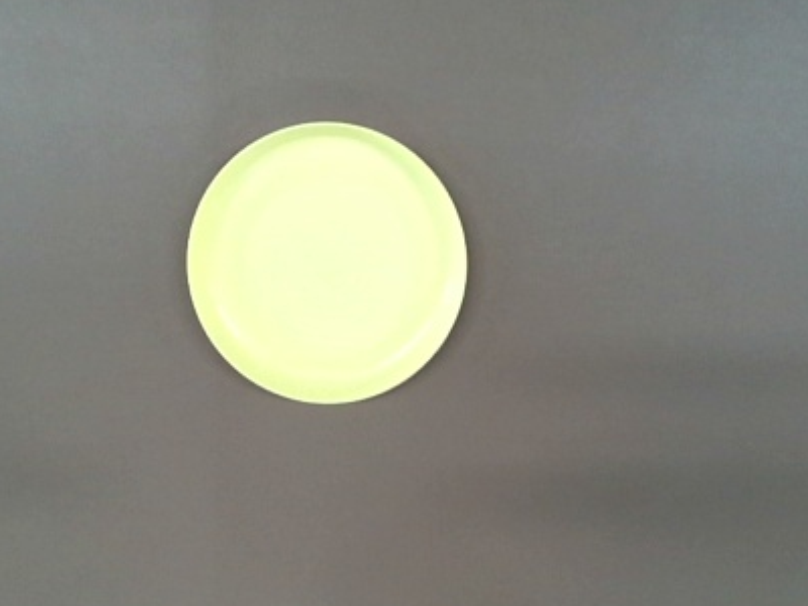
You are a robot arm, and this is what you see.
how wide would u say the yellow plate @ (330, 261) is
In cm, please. 18.6
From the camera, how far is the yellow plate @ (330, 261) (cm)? 52.9
